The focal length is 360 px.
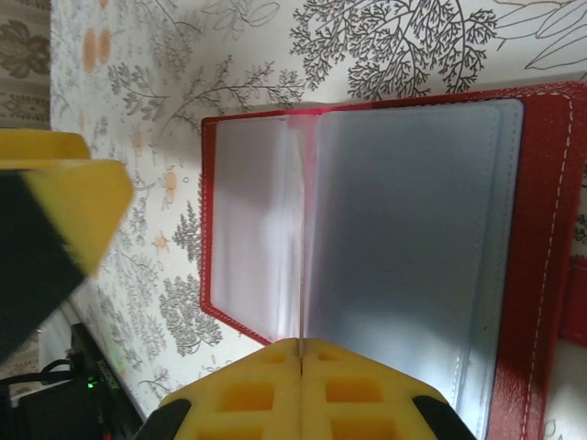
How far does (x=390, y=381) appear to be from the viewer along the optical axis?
0.223ft

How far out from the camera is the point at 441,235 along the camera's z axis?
0.346ft

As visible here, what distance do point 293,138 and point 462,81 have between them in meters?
0.068

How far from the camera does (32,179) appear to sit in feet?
0.308

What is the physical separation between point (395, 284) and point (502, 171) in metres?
0.047

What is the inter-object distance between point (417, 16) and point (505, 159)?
0.054 metres

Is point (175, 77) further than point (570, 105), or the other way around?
point (175, 77)

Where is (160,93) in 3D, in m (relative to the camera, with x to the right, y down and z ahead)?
(-0.089, -0.083, 0.233)

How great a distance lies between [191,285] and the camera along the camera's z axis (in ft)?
0.721

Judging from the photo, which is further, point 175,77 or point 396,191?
point 175,77

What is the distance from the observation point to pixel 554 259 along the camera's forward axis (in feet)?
0.287

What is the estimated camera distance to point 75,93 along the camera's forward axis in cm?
36.1

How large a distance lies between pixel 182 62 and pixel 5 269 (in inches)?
6.24

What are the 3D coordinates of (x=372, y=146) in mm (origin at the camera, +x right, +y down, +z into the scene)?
(26, -25, 121)

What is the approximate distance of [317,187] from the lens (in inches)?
5.50

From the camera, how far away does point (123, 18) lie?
0.267 metres

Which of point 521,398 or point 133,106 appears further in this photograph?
point 133,106
